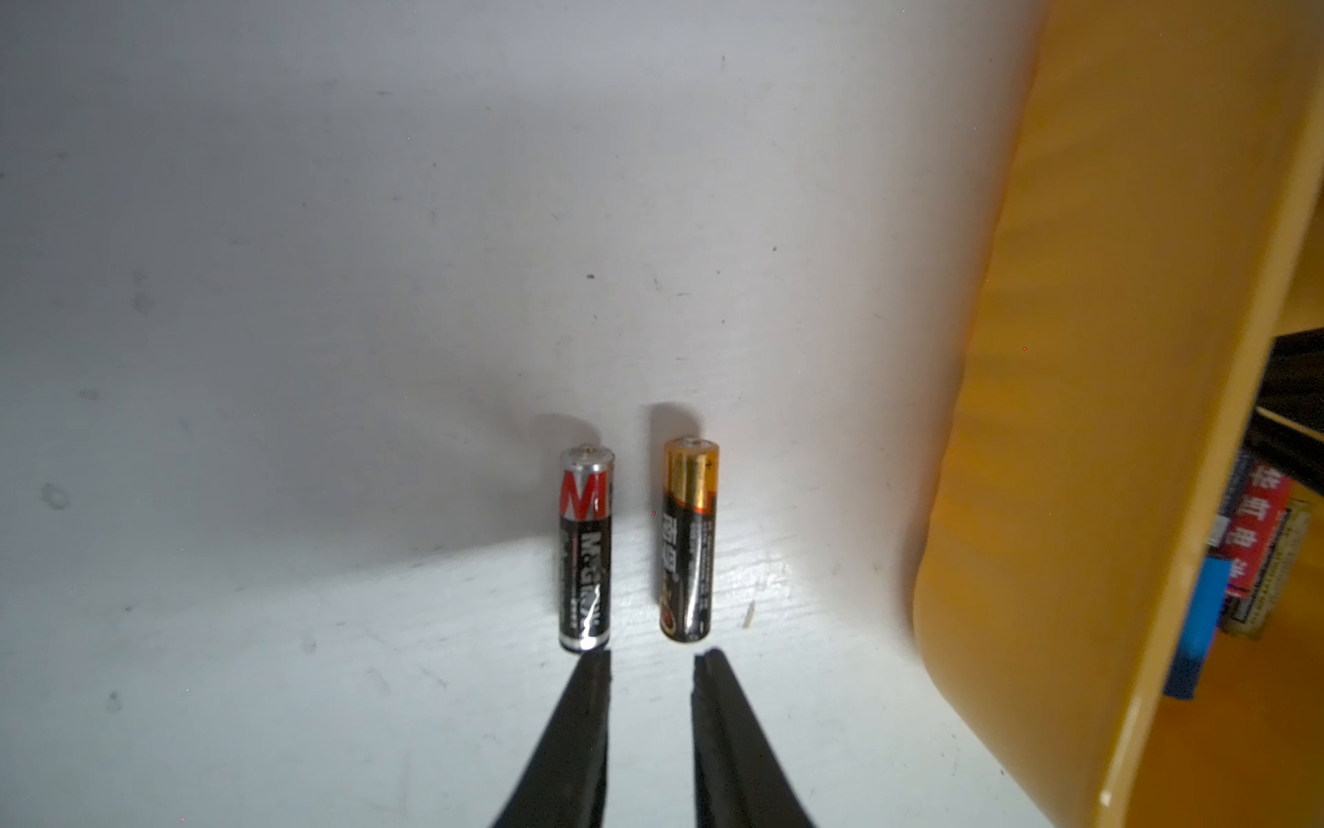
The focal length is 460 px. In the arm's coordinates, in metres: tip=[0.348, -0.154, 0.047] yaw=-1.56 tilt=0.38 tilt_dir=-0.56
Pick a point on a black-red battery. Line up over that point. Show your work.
Black-red battery: pixel (585, 548)
Where the gripper would land: (630, 582)
Error right in the picture ≈ -0.013 m
Error up in the picture ≈ 0.016 m
Picture right, in the arm's axes = (cos(yaw), sin(yaw)) = (cos(-1.56), sin(-1.56)) = (0.011, -1.000)
Picture up, in the arm's axes = (-sin(yaw), cos(yaw)) = (1.000, 0.011)
Move = error right · picture right + error up · picture up = -0.013 · (0.011, -1.000) + 0.016 · (1.000, 0.011) = (0.016, 0.013) m
Target = tip + move = (0.348, -0.154) + (0.016, 0.013) = (0.364, -0.141) m
Distance to move = √(0.016² + 0.013²) = 0.021 m
Lined up already (within 0.02 m)? 0.021 ≥ 0.02, so no
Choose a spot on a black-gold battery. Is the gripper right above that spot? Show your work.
Black-gold battery: pixel (688, 539)
Where the gripper would land: (630, 582)
Error right in the picture ≈ 0.012 m
Error up in the picture ≈ 0.016 m
Picture right, in the arm's axes = (cos(yaw), sin(yaw)) = (cos(-1.56), sin(-1.56)) = (0.011, -1.000)
Picture up, in the arm's axes = (-sin(yaw), cos(yaw)) = (1.000, 0.011)
Move = error right · picture right + error up · picture up = 0.012 · (0.011, -1.000) + 0.016 · (1.000, 0.011) = (0.016, -0.012) m
Target = tip + move = (0.348, -0.154) + (0.016, -0.012) = (0.364, -0.166) m
Distance to move = √(0.016² + (-0.012)²) = 0.02000 m
Lined up (within 0.02 m)? 0.02000 ≥ 0.02, so no
